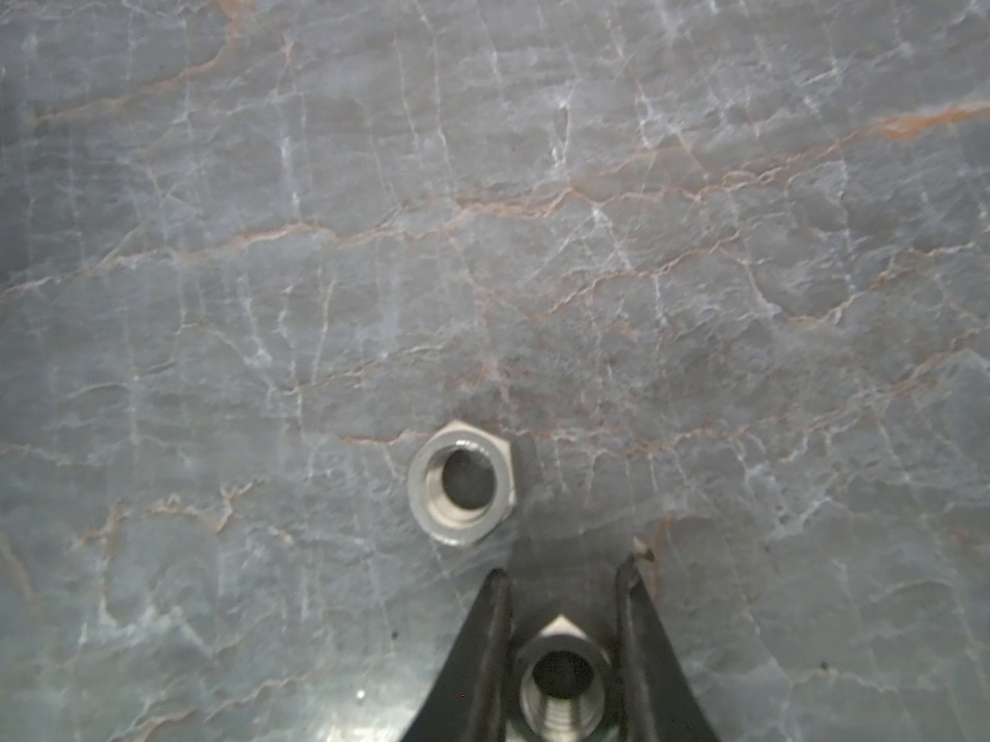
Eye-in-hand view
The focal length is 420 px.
Query: For a 1 cm opening, is the silver nut @ <460, 470> narrow enough?
A) Yes
B) No
Result: B)
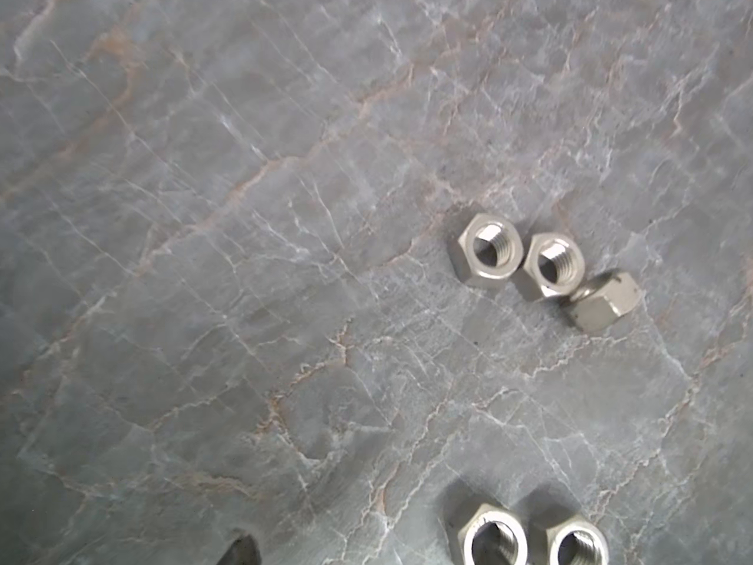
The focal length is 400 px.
Query: For a 7 cm opening, is the shiny silver nut @ <485, 254> narrow enough?
A) Yes
B) No
Result: A)
